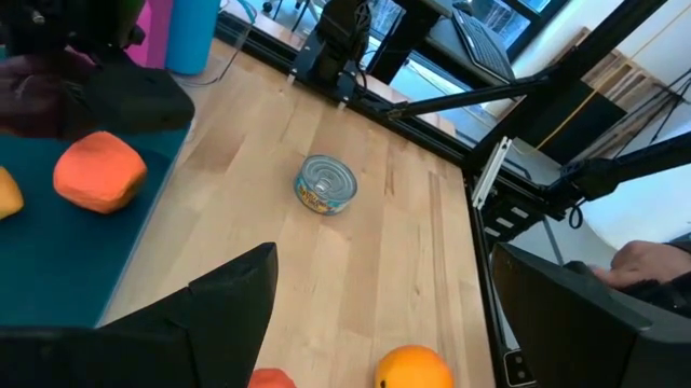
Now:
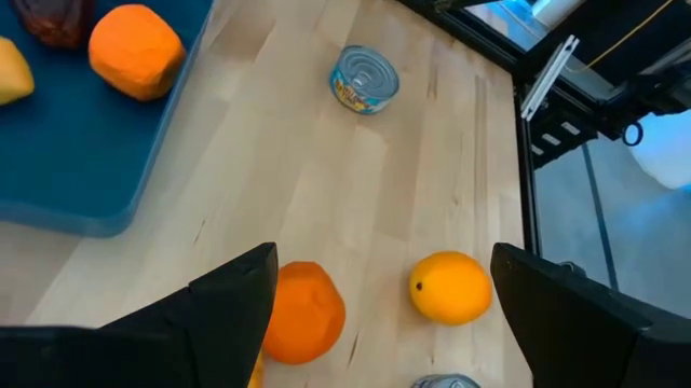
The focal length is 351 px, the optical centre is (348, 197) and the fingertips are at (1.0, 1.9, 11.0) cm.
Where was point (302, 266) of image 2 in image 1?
[267, 374]
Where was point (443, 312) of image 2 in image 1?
out of view
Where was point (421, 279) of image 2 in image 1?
[385, 377]
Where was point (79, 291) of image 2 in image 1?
out of view
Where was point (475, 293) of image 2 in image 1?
[437, 387]
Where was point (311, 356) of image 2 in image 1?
out of view
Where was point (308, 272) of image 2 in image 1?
[272, 379]
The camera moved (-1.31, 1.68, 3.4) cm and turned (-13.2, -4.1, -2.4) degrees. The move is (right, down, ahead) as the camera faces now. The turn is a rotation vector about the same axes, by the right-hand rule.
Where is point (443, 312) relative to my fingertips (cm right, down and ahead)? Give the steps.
In image 1: out of view, so can't triangulate
Depth by eye ≈ 31.6 cm
Right of the camera = (x - centre x) * depth / focal length = (443 - 348) * 31.6 / 351 = 8.6 cm
Down from the camera = (y - centre y) * depth / focal length = (312 - 197) * 31.6 / 351 = 10.4 cm
From the fingertips = (right, down, depth) - fingertips = (8.6, 10.4, 31.6) - (1.0, 1.9, 11.0) = (7.6, 8.5, 20.6) cm
If I closed now, would that point be between the fingertips? no
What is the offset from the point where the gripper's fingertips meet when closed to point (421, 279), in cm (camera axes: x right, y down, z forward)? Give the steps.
In image 1: (385, 377)
Lens distortion: small
Without the rotation = (385, 377) rotated by (13.2, 4.1, 2.4) degrees = (401, 287)
Disparity in x = 401 - 421 = -20 px
Pixels from centre = 401 - 348 = 53 px
Depth = (focal length * move right - pixels from centre * move ahead) / disparity = (351 * (-1.31) - 53 * 3.4) / (-20) = (-459.81 - 180.2) / (-20) = -640.01 / (-20) = 32.0 cm
Right of the camera = (x - centre x) * depth / focal length = (421 - 348) * 32.0 / 351 = 6.7 cm
Down from the camera = (y - centre y) * depth / focal length = (279 - 197) * 32.0 / 351 = 7.5 cm
From the fingertips = (right, down, depth) - fingertips = (6.7, 7.5, 32.0) - (1.0, 1.9, 11.0) = (5.7, 5.6, 21.0) cm
If I closed now, would that point be between the fingertips? no
